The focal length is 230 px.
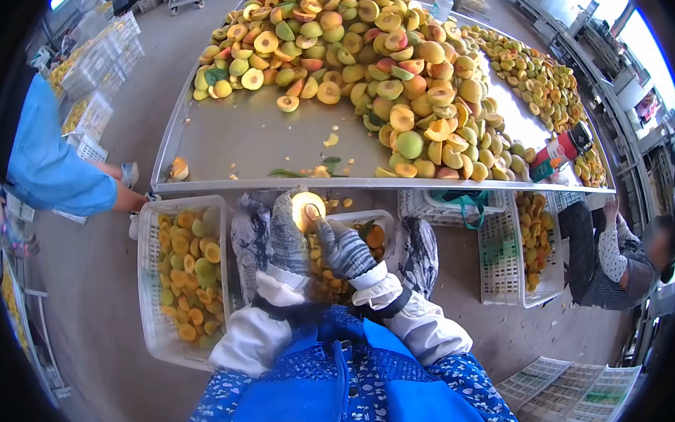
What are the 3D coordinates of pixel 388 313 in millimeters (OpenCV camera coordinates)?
(80, 161, 331)

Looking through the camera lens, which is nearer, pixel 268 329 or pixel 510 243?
pixel 268 329

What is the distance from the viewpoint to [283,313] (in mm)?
331

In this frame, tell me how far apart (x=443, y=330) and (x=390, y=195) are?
69.0 centimetres

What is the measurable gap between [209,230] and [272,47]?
56.1 centimetres

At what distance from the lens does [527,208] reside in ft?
2.516

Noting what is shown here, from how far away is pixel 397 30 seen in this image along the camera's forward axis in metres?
0.418

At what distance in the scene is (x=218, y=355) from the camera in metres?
0.257

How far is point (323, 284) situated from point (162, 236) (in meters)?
0.611

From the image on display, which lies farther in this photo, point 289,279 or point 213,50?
point 213,50

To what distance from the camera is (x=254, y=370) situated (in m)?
0.260

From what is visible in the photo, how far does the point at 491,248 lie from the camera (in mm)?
867

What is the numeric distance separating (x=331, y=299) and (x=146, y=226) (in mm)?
718

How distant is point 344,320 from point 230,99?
2.198 feet

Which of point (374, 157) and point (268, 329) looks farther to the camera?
point (374, 157)

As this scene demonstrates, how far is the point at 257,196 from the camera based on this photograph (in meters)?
0.614

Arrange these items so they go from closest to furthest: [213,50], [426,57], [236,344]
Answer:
1. [236,344]
2. [426,57]
3. [213,50]

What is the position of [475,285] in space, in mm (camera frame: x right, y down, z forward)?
(620, 342, 869)

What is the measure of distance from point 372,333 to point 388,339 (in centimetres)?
2.9

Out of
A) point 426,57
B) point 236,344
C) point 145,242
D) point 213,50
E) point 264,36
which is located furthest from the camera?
point 145,242

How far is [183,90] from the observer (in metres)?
0.536

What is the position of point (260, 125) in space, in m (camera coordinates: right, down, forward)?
(-0.205, -0.225, 0.557)

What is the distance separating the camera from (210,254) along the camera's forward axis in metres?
0.594
